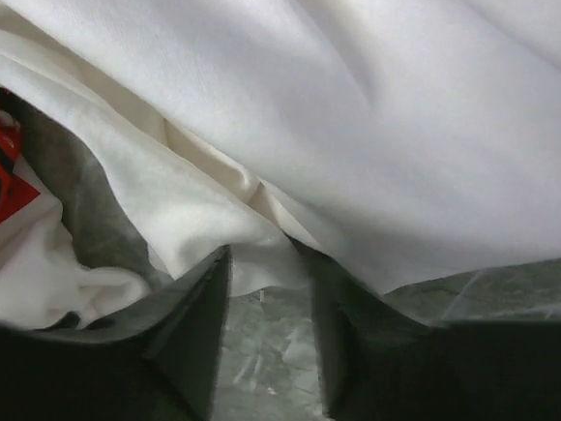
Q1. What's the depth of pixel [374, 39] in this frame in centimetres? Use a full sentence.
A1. The camera depth at pixel [374, 39] is 11 cm.

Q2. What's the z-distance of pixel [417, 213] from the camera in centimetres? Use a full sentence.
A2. Judging by eye, pixel [417, 213] is 11 cm from the camera.

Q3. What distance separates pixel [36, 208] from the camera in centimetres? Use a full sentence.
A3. Judging by eye, pixel [36, 208] is 20 cm from the camera.

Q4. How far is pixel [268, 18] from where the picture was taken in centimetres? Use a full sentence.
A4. Pixel [268, 18] lies at roughly 10 cm from the camera.

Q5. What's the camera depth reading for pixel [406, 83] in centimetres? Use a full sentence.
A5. The distance from the camera to pixel [406, 83] is 11 cm.

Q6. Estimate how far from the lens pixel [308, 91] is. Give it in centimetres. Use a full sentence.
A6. The distance between the lens and pixel [308, 91] is 11 cm.

